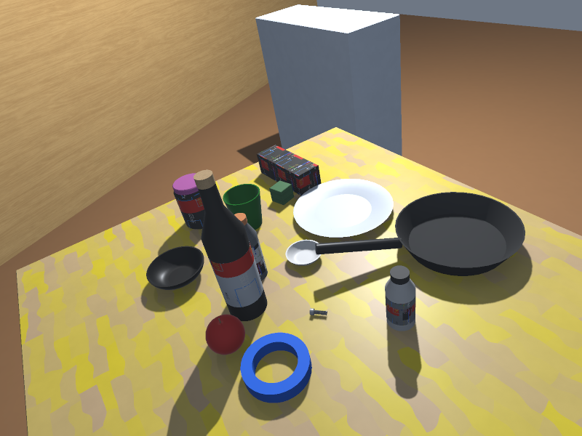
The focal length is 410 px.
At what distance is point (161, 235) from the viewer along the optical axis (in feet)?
3.459

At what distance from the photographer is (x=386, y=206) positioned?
967 millimetres

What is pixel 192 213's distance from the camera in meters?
1.011

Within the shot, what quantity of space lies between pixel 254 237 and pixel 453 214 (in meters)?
0.450

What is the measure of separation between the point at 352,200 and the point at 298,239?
0.183m

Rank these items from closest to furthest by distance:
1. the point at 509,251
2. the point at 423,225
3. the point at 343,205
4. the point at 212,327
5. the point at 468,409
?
the point at 468,409, the point at 212,327, the point at 509,251, the point at 423,225, the point at 343,205

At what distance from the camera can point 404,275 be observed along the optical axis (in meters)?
0.648

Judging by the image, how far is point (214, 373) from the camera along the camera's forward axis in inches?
27.56

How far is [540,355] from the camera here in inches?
24.67

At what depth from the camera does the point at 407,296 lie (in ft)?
2.151

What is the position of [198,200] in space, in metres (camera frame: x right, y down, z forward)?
(-0.223, -0.043, 0.995)

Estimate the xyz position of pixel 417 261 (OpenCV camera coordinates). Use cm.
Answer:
(25.2, 8.8, 82.7)

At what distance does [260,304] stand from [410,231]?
36.4cm

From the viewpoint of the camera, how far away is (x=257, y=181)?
3.906ft

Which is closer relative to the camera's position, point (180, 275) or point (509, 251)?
point (509, 251)

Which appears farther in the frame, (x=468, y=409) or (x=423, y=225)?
(x=423, y=225)

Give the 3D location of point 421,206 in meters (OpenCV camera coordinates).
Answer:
(0.290, -0.027, 0.917)

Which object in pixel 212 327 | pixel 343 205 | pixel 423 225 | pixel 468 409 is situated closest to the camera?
pixel 468 409

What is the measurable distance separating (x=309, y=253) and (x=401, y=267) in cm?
27.0

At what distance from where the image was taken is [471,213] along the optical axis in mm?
903

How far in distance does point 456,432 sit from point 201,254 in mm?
584

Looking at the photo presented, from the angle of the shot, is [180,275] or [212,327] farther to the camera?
[180,275]

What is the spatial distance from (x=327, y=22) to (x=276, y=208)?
139.8 cm
